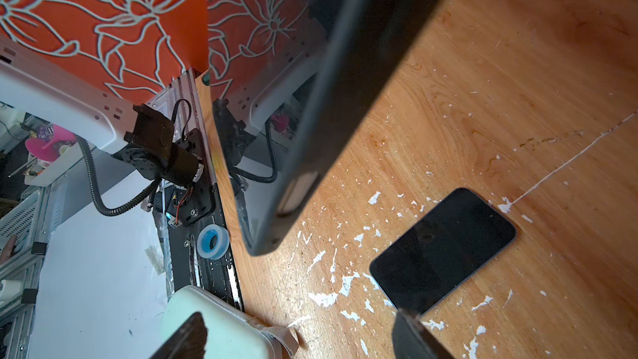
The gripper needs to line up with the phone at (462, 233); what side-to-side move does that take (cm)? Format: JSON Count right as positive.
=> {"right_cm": 18.3}
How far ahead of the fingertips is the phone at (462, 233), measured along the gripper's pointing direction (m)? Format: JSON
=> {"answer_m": 0.156}
